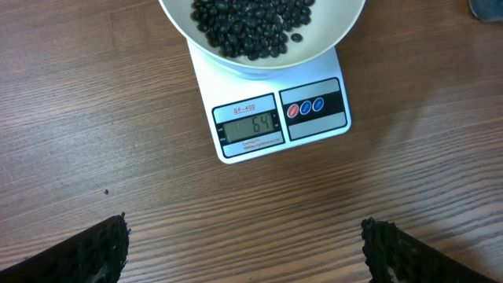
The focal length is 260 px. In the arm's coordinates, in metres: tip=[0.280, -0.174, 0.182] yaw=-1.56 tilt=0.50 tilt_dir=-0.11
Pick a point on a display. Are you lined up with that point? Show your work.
Display: pixel (255, 125)
Going straight down, the gripper lands at: (240, 178)
Error right in the image ≈ 0.016 m
Error up in the image ≈ 0.058 m
Image right, in the arm's axes = (cos(yaw), sin(yaw)) = (cos(-1.56), sin(-1.56)) = (0.011, -1.000)
Image up, in the arm's axes = (-sin(yaw), cos(yaw)) = (1.000, 0.011)
Move = error right × image right + error up × image up = 0.016 × (0.011, -1.000) + 0.058 × (1.000, 0.011) = (0.058, -0.015) m
New position = tip + move = (0.280, -0.174) + (0.058, -0.015) = (0.338, -0.189) m
Distance to move = √(0.058² + (-0.015)²) = 0.060 m
Lined up (within 0.02 m)? 0.060 ≥ 0.02, so no
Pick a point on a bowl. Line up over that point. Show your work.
Bowl: pixel (335, 12)
Going straight down, the gripper lands at: (240, 178)
Error right in the image ≈ 0.081 m
Error up in the image ≈ 0.152 m
Image right, in the arm's axes = (cos(yaw), sin(yaw)) = (cos(-1.56), sin(-1.56)) = (0.011, -1.000)
Image up, in the arm's axes = (-sin(yaw), cos(yaw)) = (1.000, 0.011)
Move = error right × image right + error up × image up = 0.081 × (0.011, -1.000) + 0.152 × (1.000, 0.011) = (0.153, -0.079) m
New position = tip + move = (0.280, -0.174) + (0.153, -0.079) = (0.433, -0.253) m
Distance to move = √(0.153² + (-0.079)²) = 0.172 m
Lined up before moving (within 0.02 m)? 0.172 ≥ 0.02, so no
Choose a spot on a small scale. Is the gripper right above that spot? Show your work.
Small scale: pixel (271, 114)
Going straight down, the gripper lands at: (240, 178)
Error right in the image ≈ 0.032 m
Error up in the image ≈ 0.070 m
Image right, in the arm's axes = (cos(yaw), sin(yaw)) = (cos(-1.56), sin(-1.56)) = (0.011, -1.000)
Image up, in the arm's axes = (-sin(yaw), cos(yaw)) = (1.000, 0.011)
Move = error right × image right + error up × image up = 0.032 × (0.011, -1.000) + 0.070 × (1.000, 0.011) = (0.070, -0.031) m
New position = tip + move = (0.280, -0.174) + (0.070, -0.031) = (0.350, -0.205) m
Distance to move = √(0.070² + (-0.031)²) = 0.077 m
Lined up (within 0.02 m)? 0.077 ≥ 0.02, so no
